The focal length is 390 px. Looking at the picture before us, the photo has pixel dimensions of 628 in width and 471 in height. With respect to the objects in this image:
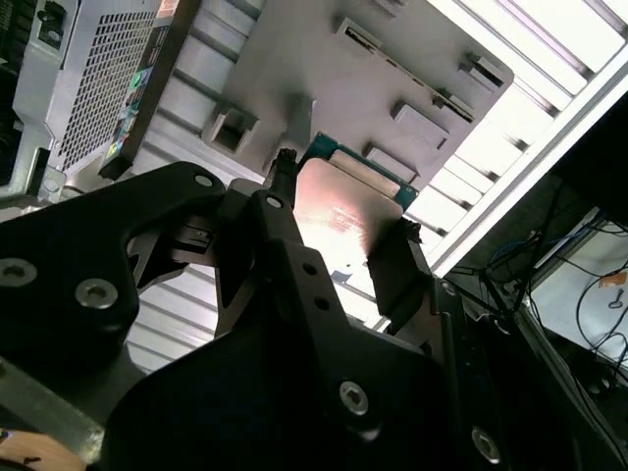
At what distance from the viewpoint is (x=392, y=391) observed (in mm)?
73

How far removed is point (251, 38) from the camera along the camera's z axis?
33.1 cm

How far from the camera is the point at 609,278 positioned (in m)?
1.336

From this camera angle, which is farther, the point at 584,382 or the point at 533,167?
the point at 584,382

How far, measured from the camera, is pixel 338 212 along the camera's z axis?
0.145 meters

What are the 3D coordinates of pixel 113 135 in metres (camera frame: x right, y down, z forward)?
(-0.167, -0.082, 0.326)

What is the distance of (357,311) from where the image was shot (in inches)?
19.62

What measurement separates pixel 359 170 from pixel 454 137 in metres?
0.273

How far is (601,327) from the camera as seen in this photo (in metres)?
1.474

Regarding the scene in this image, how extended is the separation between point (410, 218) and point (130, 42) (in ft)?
1.009

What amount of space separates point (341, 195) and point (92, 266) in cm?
9.0

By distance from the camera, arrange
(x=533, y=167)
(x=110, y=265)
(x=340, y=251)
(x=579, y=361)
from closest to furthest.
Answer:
(x=110, y=265) < (x=340, y=251) < (x=533, y=167) < (x=579, y=361)

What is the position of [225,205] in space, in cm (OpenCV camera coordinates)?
(-2.4, -0.8, 10.8)

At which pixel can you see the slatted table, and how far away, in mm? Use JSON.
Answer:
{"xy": [511, 129], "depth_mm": 376}

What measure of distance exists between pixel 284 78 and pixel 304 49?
31 millimetres

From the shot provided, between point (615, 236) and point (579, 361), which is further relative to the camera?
point (579, 361)

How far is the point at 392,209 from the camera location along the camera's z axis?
0.144 metres

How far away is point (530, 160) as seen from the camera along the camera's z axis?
0.392 metres
